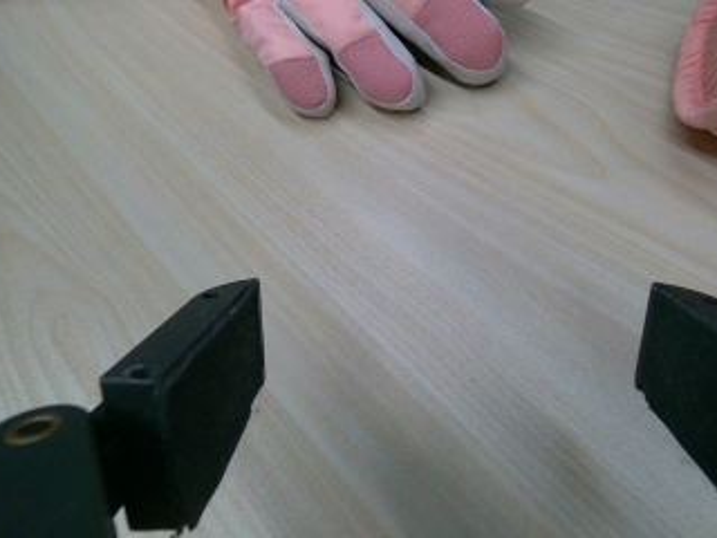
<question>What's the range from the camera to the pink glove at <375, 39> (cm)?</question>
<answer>18.6 cm</answer>
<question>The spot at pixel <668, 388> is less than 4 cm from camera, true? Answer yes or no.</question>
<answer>No</answer>
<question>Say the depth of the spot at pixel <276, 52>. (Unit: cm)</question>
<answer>19.6 cm</answer>
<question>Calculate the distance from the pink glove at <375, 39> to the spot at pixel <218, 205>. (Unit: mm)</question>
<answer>87 mm</answer>
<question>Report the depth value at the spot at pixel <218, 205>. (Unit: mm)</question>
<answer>185 mm</answer>
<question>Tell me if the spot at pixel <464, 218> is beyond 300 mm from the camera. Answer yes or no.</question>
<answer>No</answer>
